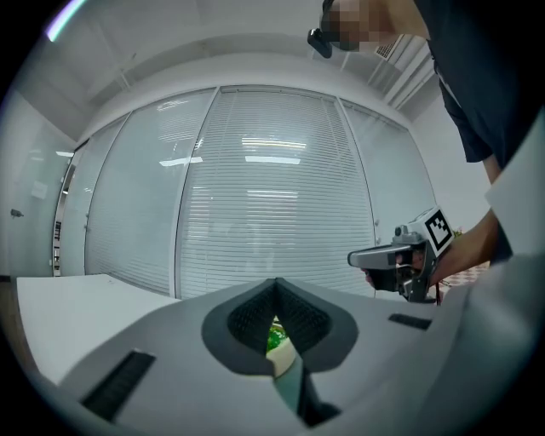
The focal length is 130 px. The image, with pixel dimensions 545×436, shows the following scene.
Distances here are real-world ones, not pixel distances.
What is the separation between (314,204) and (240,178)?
1.348 ft

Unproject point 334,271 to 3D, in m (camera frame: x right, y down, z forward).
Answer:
(0.309, 0.262, 0.581)

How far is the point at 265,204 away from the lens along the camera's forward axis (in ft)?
2.066

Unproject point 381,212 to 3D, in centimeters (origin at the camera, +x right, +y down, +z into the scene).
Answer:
(67.6, -4.2, 65.9)

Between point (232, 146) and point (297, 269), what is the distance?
0.761m

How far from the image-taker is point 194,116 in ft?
2.298

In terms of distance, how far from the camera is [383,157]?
763mm

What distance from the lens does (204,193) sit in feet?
2.023

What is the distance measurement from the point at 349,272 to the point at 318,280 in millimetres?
179

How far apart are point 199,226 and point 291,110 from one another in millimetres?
995

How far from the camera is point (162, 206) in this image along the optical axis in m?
0.575

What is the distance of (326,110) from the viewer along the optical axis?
80.1 centimetres

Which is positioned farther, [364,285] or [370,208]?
[370,208]

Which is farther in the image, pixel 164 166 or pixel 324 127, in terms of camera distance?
pixel 324 127

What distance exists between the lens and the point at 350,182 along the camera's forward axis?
2.243 feet

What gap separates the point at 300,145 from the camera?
70.8 cm
